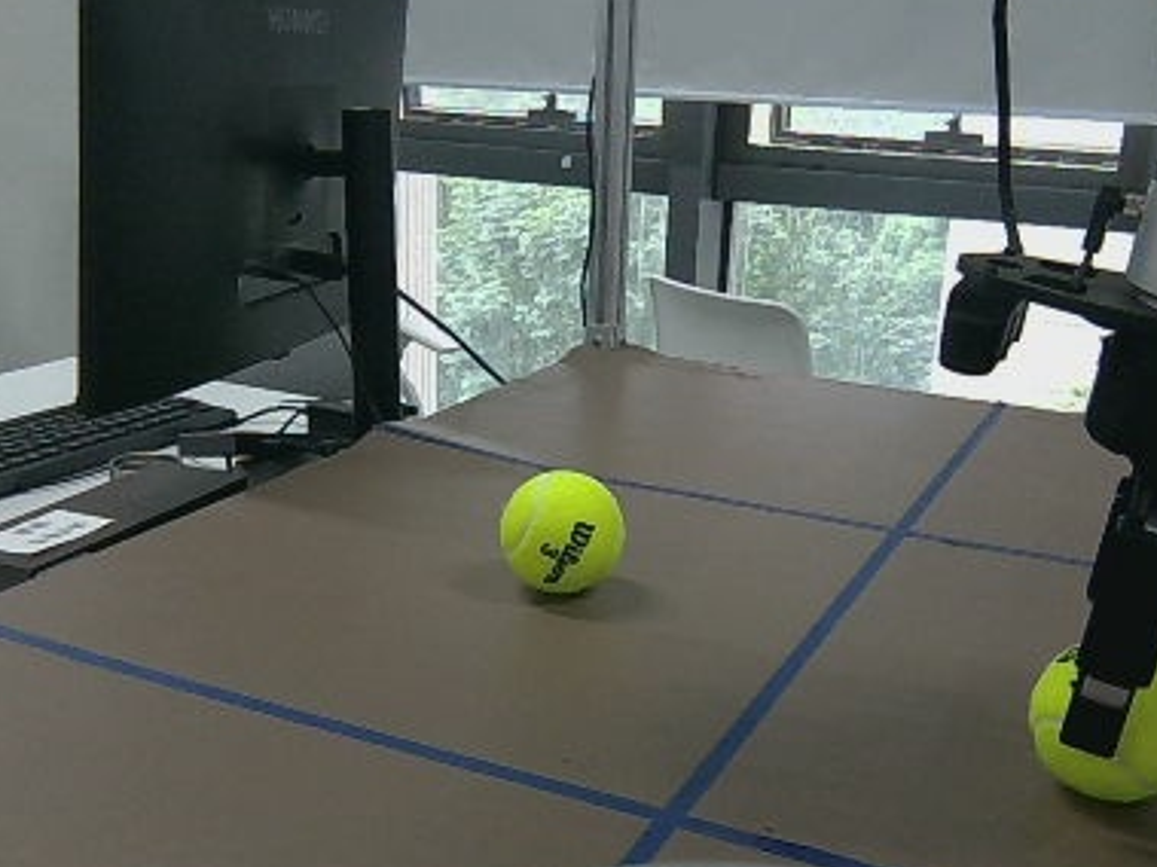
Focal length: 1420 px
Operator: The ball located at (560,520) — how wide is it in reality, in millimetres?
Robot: Maybe 66 mm.
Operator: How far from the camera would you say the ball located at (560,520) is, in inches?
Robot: It's roughly 29.8 in from the lens.
